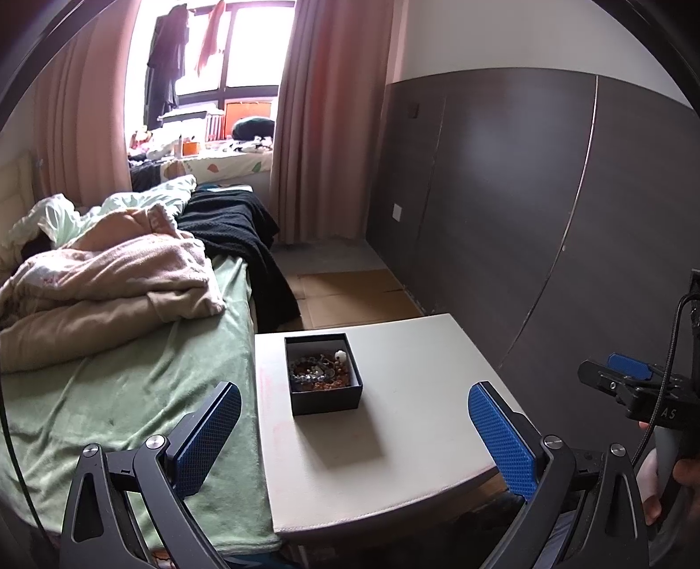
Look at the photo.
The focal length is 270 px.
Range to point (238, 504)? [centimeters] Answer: Estimated at 23.7cm.
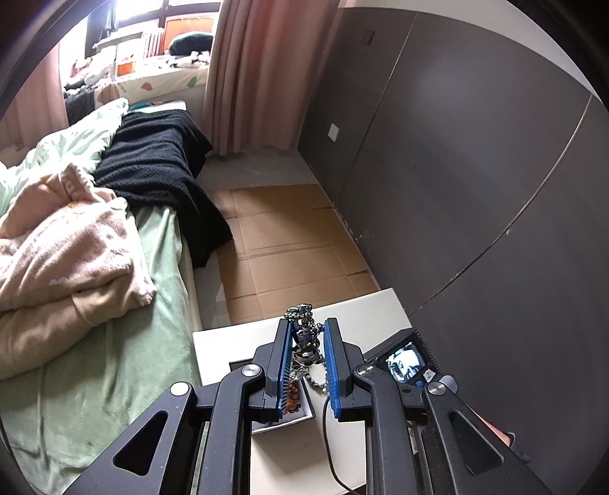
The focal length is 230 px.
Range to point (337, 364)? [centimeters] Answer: Estimated at 8.3cm.
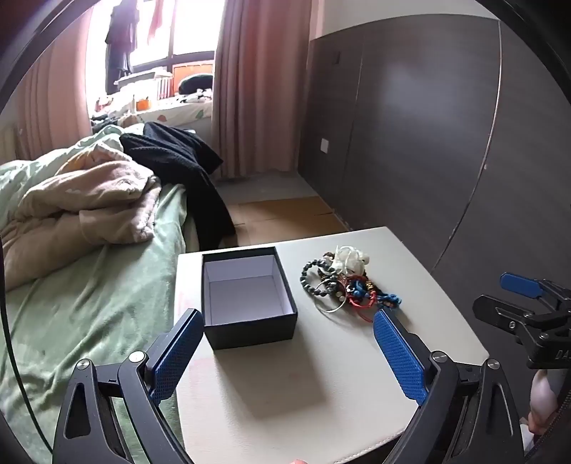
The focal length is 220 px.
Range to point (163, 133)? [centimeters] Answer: Estimated at 82.1cm.
